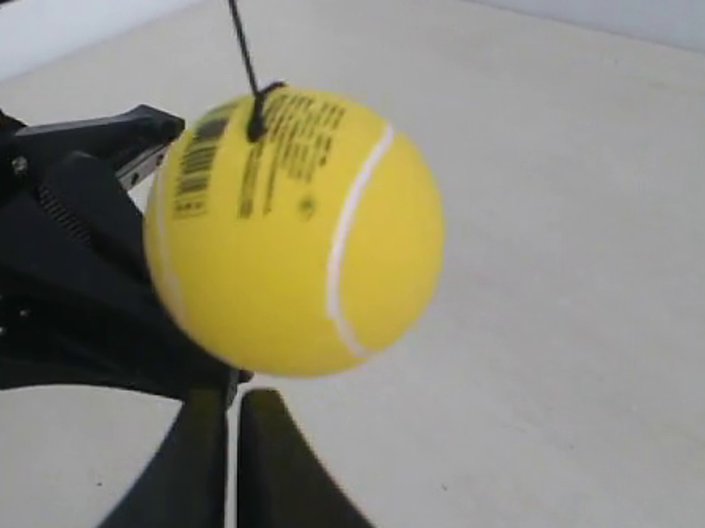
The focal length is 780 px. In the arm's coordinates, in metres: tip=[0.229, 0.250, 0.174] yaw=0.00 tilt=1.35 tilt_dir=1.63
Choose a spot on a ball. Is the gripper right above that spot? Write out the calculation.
Ball: at (290, 230)
Spot straight below the gripper: below the image
Error right in the image ≈ 0.014 m
Error up in the image ≈ 0.017 m
Image right, in the arm's axes = (cos(yaw), sin(yaw)) = (cos(0.00), sin(0.00)) = (1.000, 0.000)
Image up, in the arm's axes = (-sin(yaw), cos(yaw)) = (0.000, 1.000)
Move = error right · image right + error up · image up = 0.014 · (1.000, 0.000) + 0.017 · (0.000, 1.000) = (0.014, 0.017) m
Target = tip + move = (0.229, 0.250) + (0.014, 0.017) = (0.243, 0.267) m
Length of the move = √(0.014² + 0.017²) = 0.022 m
Lined up (within 0.02 m)? 0.022 ≥ 0.02, so no
